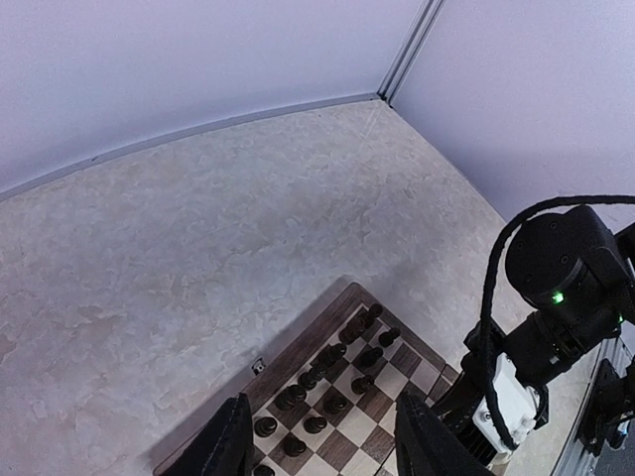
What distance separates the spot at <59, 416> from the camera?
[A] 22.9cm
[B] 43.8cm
[A]

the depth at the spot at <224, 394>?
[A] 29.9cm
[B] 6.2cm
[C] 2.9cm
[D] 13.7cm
[A]

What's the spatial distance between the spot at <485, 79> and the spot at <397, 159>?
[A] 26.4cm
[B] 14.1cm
[A]

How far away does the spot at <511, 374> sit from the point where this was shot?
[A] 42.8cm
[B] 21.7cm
[B]

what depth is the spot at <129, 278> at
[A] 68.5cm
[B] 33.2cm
[B]

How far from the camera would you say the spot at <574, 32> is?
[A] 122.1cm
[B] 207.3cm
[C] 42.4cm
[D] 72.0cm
[C]

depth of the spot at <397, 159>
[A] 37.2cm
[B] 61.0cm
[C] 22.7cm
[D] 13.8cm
[B]

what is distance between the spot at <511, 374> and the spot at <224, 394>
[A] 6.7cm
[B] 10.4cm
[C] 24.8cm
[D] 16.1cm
[C]

